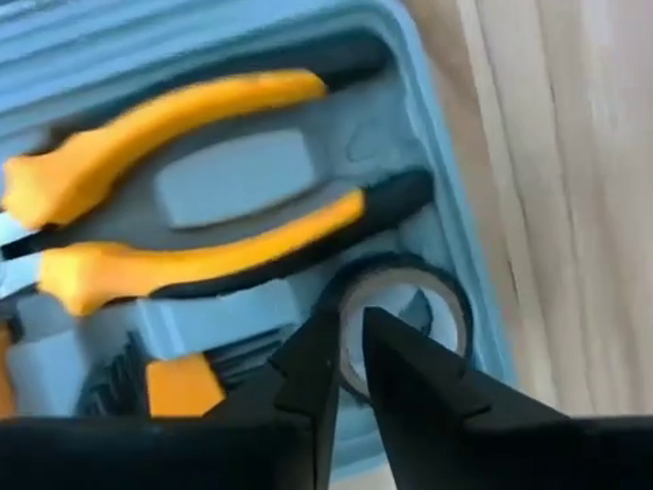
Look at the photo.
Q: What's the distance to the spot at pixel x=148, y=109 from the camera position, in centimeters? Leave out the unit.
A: 11.0
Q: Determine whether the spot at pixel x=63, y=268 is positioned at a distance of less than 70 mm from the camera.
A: No.
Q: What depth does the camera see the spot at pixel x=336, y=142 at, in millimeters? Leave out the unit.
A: 126
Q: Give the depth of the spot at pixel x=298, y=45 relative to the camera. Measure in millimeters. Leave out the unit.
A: 119
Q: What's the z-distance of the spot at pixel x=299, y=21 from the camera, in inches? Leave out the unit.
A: 4.6
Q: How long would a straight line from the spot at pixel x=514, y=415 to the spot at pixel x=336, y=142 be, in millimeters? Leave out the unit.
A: 88
